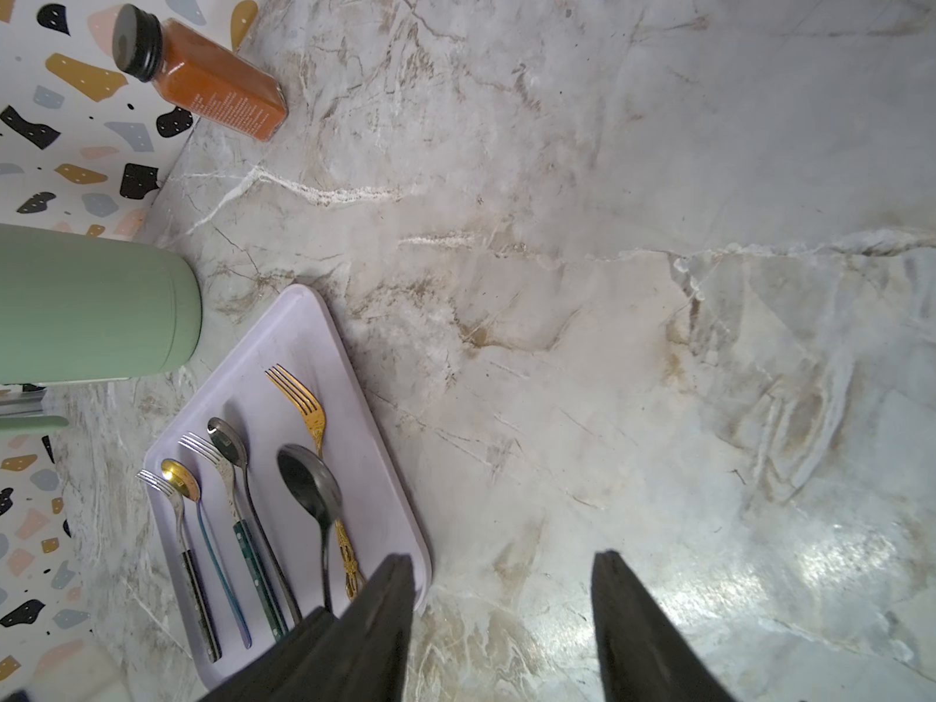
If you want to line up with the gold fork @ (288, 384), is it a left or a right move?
Left.
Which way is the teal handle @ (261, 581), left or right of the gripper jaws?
Left.
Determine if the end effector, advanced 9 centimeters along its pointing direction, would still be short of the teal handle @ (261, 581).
Yes.
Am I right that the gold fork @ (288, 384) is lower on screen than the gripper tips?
No.
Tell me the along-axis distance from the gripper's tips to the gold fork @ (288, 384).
About 24.2 centimeters.
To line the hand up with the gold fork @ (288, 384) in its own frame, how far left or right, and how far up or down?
Left 19.9 centimeters and down 9.8 centimeters.
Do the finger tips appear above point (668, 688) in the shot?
Yes.
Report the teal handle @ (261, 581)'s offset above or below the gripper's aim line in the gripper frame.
Down 26.9 centimeters.
